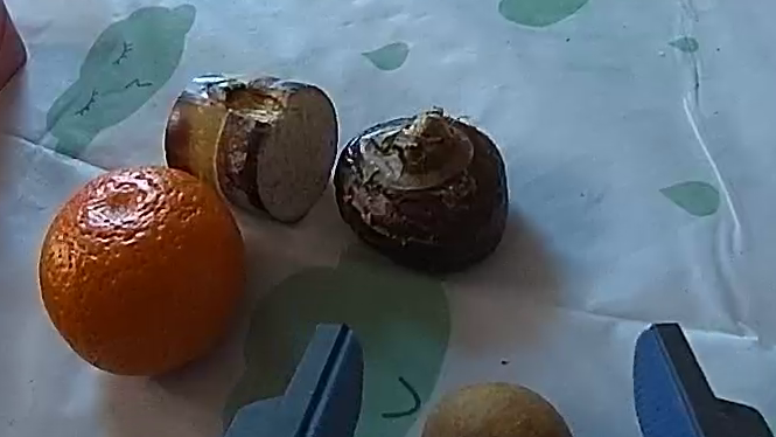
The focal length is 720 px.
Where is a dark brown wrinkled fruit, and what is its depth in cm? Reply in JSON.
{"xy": [423, 191], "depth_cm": 14.9}
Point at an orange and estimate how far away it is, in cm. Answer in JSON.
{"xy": [144, 255], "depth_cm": 12.4}
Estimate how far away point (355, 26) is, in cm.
22.2
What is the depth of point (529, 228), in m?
0.16
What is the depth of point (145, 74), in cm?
21.0
